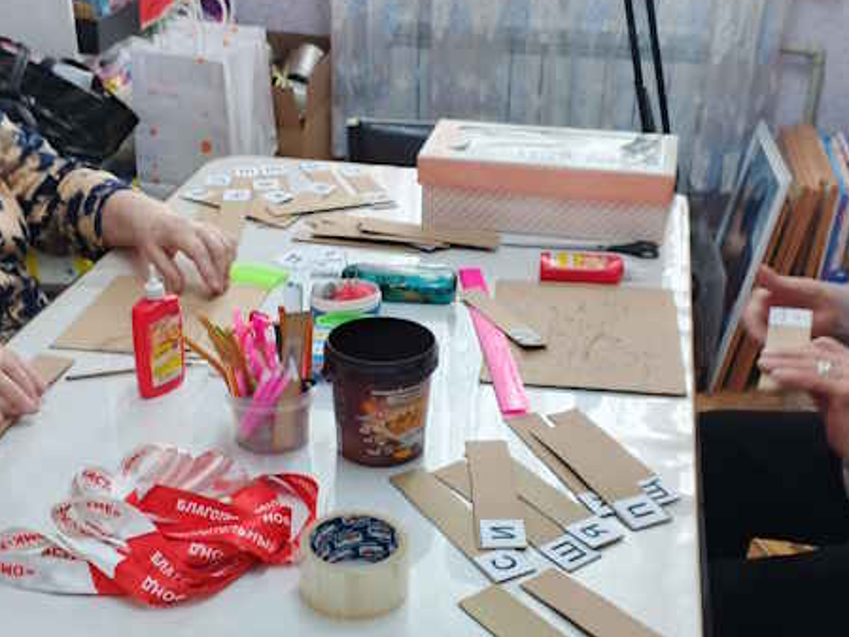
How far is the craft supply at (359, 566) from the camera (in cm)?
101.3
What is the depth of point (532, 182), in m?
1.776
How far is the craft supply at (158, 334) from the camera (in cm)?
130.9
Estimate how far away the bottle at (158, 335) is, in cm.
130.9
